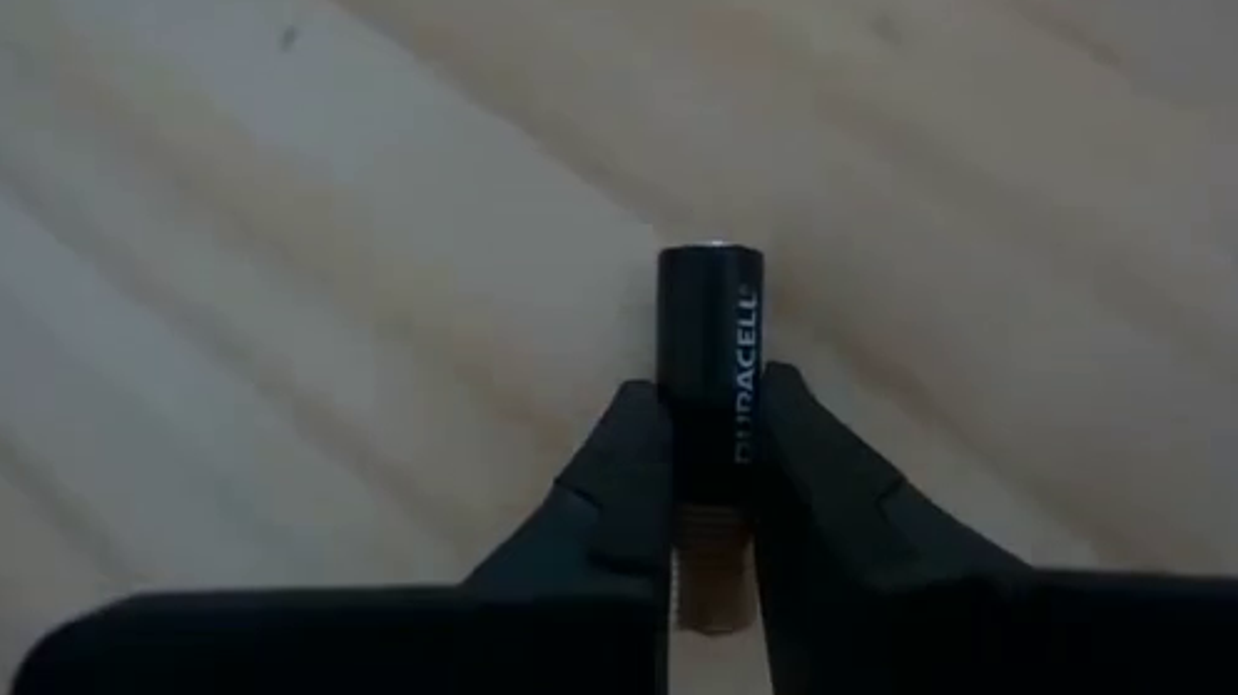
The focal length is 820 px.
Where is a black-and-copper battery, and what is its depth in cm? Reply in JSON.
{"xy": [708, 272], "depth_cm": 9.3}
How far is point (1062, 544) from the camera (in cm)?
10.0
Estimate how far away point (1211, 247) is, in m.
0.098
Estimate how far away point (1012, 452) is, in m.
0.101
